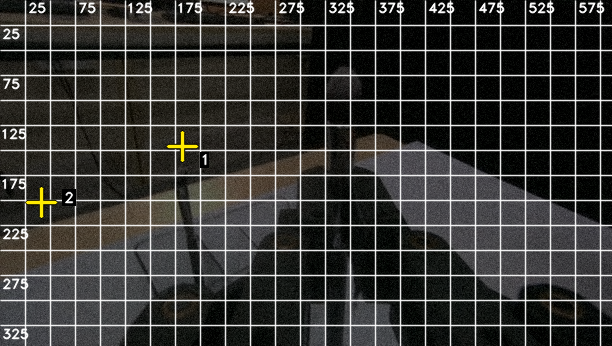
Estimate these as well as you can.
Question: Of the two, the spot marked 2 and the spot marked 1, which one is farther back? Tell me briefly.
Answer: The spot marked 1 lies farther out.

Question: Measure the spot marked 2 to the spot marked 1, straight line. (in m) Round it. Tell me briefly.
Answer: Estimated: 0.8 m.

